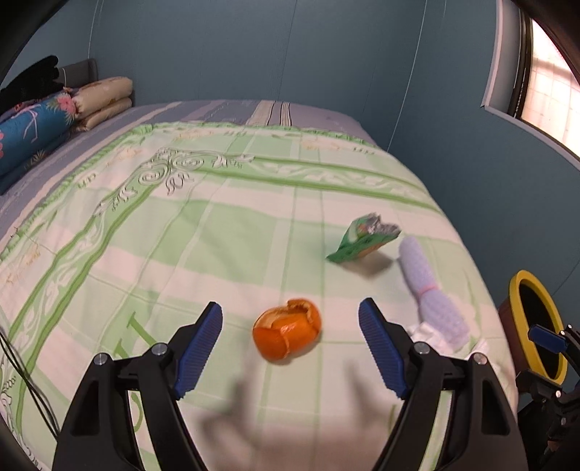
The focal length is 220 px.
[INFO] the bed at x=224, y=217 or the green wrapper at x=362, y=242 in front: the green wrapper
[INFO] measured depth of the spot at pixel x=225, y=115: 88.8 cm
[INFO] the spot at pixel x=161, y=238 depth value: 25.9 cm
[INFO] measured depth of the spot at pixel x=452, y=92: 67.9 cm
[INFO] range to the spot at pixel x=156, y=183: 34.6 cm
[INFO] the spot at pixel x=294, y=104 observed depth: 125.4 cm
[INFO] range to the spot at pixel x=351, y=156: 49.4 cm
